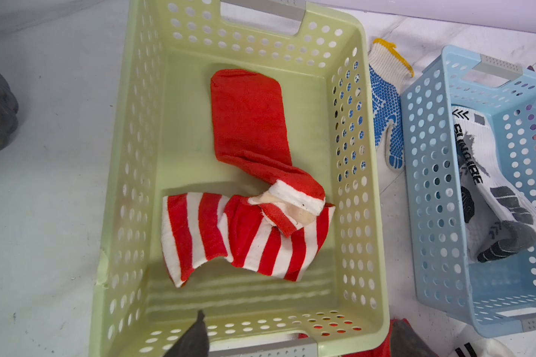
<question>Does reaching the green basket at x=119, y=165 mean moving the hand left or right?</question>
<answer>Left</answer>
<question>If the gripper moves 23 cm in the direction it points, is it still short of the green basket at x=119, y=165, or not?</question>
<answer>No</answer>
